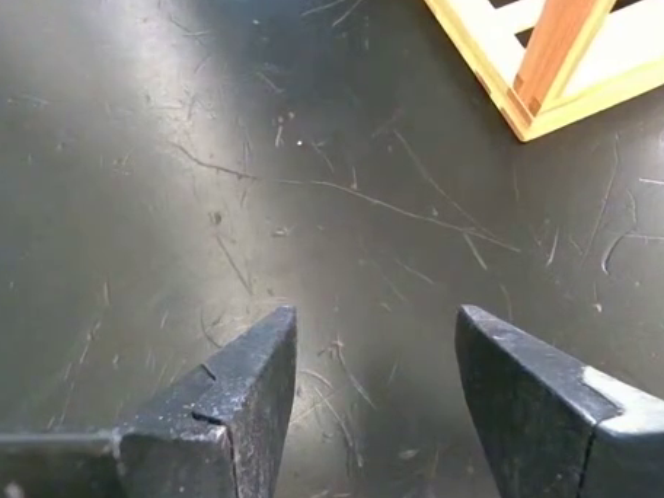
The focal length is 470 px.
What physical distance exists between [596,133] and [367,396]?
0.502 feet

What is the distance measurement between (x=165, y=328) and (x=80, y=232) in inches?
2.51

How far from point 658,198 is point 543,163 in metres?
0.049

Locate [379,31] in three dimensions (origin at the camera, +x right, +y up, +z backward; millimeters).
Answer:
(24, 110, -242)

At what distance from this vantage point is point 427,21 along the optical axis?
241mm

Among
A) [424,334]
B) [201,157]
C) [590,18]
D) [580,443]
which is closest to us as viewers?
[580,443]

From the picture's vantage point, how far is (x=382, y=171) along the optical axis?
214 millimetres

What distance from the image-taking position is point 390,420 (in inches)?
6.95

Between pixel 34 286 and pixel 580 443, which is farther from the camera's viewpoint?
pixel 34 286

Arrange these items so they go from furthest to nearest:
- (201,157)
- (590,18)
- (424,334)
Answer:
(201,157)
(424,334)
(590,18)

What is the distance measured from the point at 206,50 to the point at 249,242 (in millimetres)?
112

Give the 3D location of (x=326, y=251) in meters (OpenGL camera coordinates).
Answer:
(-0.002, -0.001, -0.203)

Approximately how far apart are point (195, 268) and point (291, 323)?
0.120 m

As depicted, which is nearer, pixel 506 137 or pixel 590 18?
pixel 590 18

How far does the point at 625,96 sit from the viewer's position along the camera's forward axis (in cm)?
21.1

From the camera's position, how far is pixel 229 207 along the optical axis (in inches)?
8.47

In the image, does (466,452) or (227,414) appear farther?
(466,452)

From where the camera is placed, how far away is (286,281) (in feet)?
0.656

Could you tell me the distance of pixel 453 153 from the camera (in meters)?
0.213

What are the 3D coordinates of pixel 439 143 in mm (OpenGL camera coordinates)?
(49, 48, -215)

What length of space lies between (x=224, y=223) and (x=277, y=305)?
1.77 inches

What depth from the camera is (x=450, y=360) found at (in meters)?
0.182

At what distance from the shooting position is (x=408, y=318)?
0.189 meters
